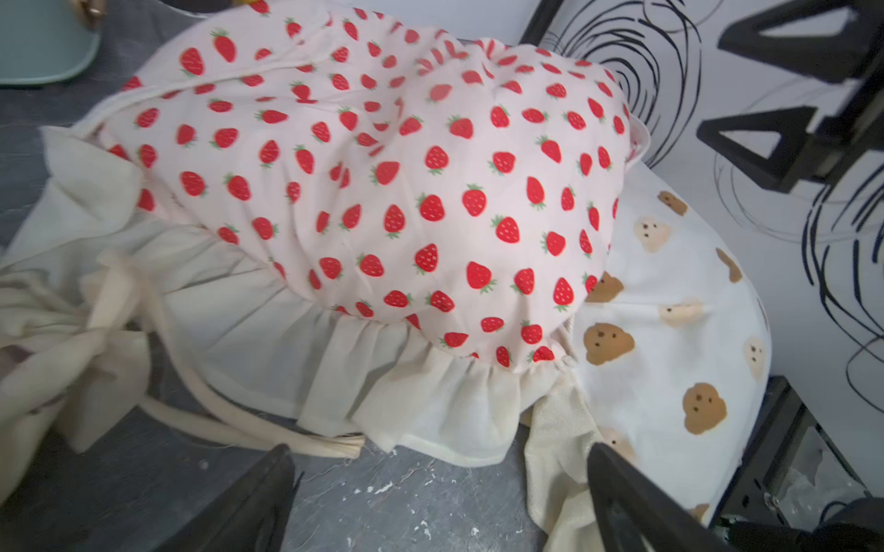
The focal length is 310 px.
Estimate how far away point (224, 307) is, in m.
0.231
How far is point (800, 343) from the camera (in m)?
0.441
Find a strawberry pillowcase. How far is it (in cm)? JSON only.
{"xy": [403, 163], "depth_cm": 20.3}
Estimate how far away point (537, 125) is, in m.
0.219
